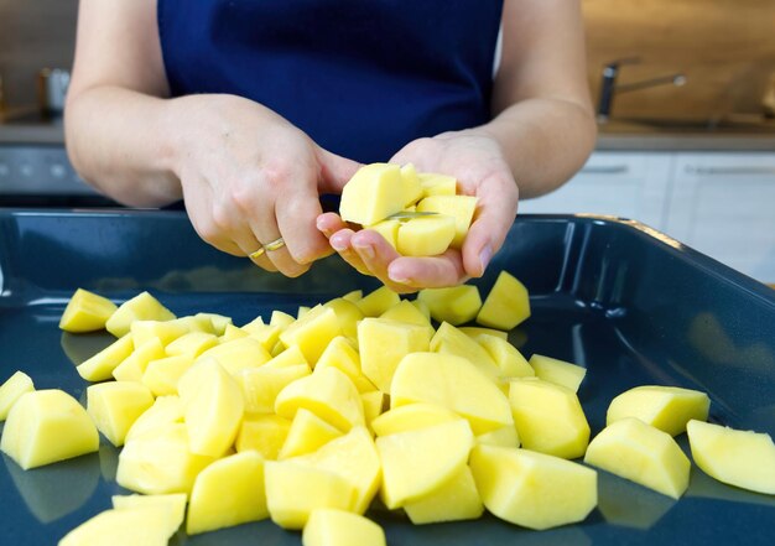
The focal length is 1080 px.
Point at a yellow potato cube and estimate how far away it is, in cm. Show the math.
Location: (532, 487)
Opposite edges: (471, 468), (596, 504)
Span in pixels = √((596 − 471)² + (504 − 468)²) = 130 px
True span ≈ 4.2 cm
Distance = focal length × true span / span in pixels = 1080 × 4.2 / 130 = 34.9 cm
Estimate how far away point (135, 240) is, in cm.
50.2
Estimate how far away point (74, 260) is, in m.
0.504
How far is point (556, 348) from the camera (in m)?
0.468
